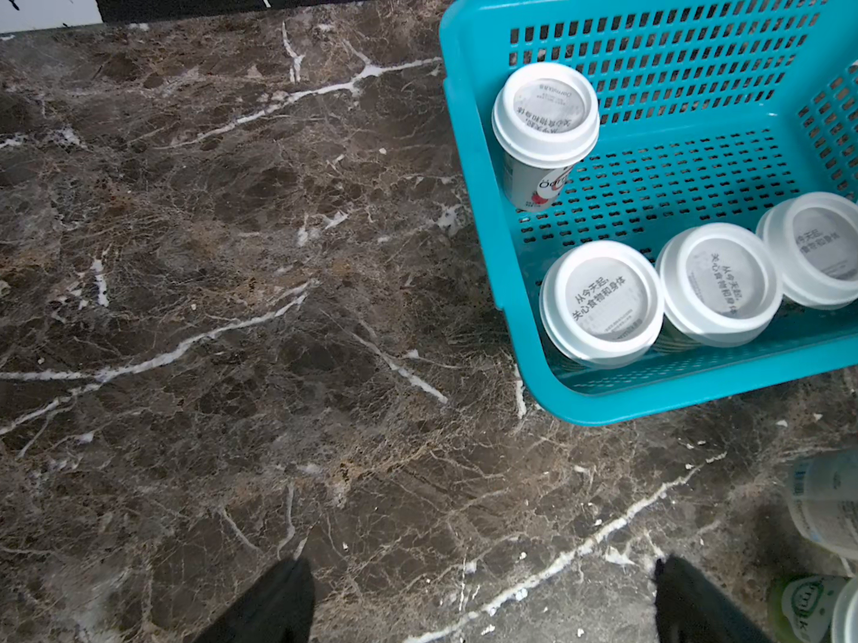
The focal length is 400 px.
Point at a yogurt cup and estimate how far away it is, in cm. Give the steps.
Position in the image: (547, 115)
Opposite edges: (500, 143), (599, 126)
Apparent span = √((599 - 500)² + (143 - 126)²) = 100 px
Real span ≈ 6.4 cm
Distance = focal length · real span / apparent span = 400 · 6.4 / 100 = 25.6 cm
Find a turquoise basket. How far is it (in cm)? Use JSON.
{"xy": [765, 100], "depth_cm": 36.3}
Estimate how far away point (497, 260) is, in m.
0.203
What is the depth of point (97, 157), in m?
0.328
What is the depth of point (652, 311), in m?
0.228
